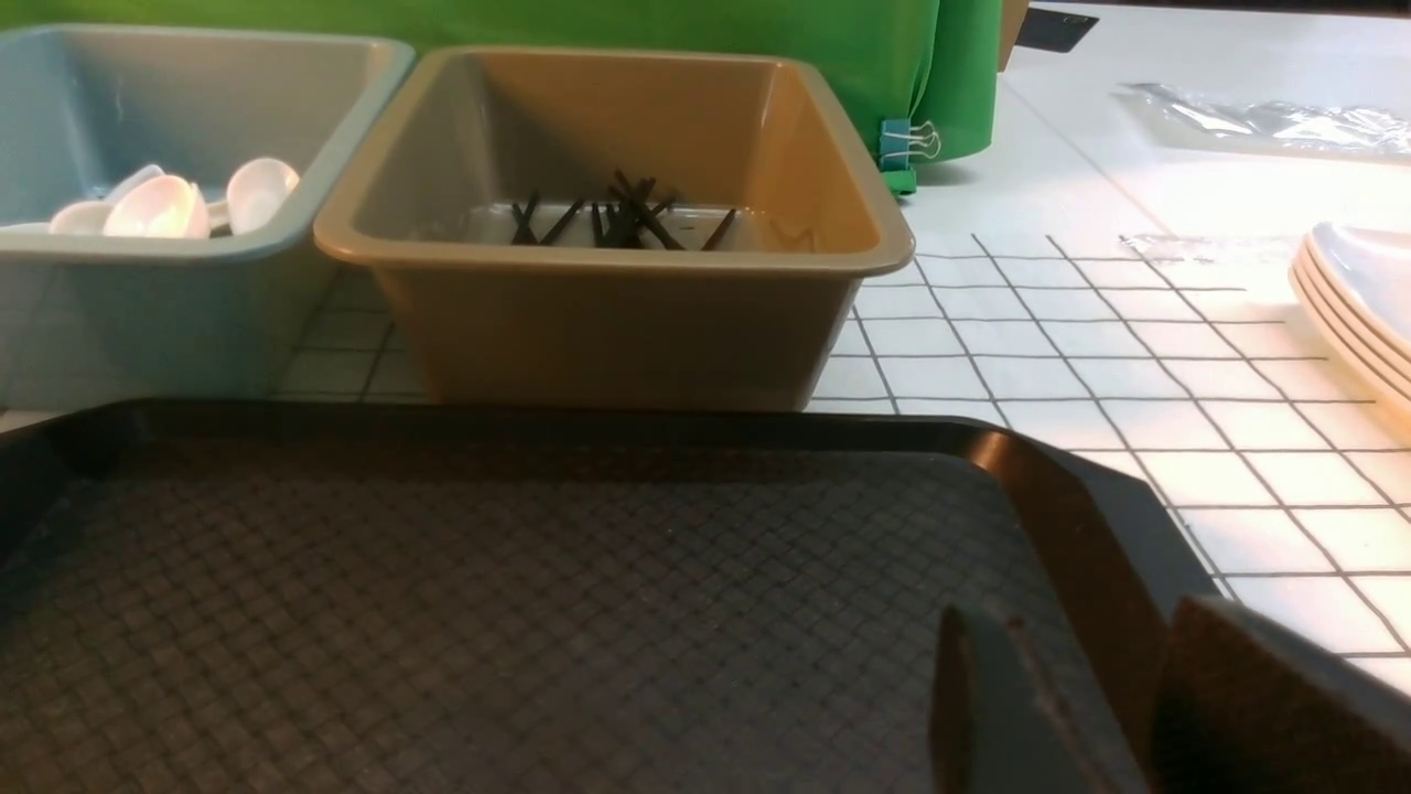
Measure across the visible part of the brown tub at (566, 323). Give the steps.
Actual size ≈ 23.1 cm
Opposite edges: (318, 219), (911, 239)
Apparent size = √((911 - 318)² + (239 - 219)²) = 593 px
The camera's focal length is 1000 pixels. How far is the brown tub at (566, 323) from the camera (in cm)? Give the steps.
Distance = focal length · actual size / apparent size = 1000 · 23.1 / 593 = 39.0 cm
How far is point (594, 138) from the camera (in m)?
0.628
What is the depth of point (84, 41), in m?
0.577
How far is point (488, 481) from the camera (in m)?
0.397
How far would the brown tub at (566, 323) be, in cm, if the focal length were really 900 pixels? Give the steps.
Distance = focal length · actual size / apparent size = 900 · 23.1 / 593 = 35.1 cm
